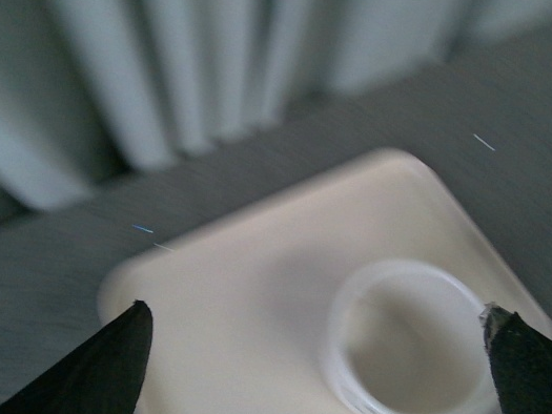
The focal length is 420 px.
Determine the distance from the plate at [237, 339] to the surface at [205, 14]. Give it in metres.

Around 0.241 m, point to point.

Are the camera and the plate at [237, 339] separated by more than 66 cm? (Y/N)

N

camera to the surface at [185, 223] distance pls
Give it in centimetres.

Looks like 39.7 cm.

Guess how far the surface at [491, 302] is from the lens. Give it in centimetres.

Around 33.8 cm.

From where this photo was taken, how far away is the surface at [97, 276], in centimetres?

That's 37.0 cm.

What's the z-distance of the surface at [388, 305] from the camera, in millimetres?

Close to 342 mm.

